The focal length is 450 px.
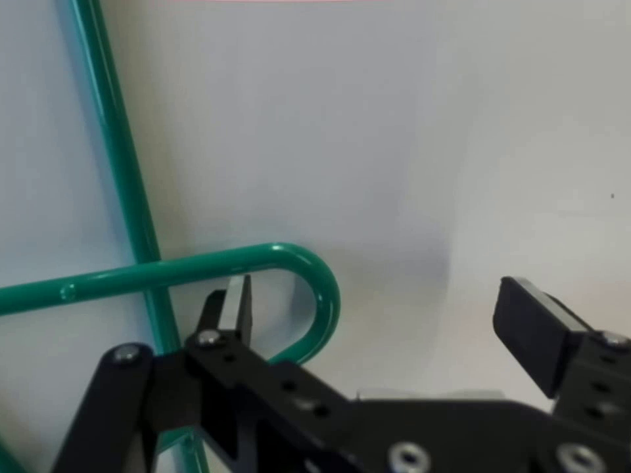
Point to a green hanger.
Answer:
(196, 264)

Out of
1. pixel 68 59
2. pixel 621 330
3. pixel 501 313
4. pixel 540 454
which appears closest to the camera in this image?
pixel 540 454

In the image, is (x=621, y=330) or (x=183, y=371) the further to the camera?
(x=621, y=330)

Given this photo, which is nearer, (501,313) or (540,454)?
(540,454)

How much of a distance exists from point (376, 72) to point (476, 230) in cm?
6.9

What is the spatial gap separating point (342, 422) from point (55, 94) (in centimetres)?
13.3

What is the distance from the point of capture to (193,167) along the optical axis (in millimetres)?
152

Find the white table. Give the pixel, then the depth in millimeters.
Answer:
(460, 131), 165 millimeters

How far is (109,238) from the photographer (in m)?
0.152

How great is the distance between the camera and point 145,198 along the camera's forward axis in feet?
0.486

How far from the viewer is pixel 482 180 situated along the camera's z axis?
0.558 feet

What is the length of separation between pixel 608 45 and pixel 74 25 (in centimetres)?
18.0

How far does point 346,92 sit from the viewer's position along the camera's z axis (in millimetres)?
155

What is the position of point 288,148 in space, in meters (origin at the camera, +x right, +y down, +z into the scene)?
(-0.009, -0.031, 0.156)

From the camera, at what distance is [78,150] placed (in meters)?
0.145

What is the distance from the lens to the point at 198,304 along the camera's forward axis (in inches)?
6.42

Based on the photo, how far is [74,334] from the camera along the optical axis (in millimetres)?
158

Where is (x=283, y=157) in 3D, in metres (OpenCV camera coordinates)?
(-0.011, -0.028, 0.157)

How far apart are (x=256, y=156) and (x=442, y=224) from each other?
2.88 inches
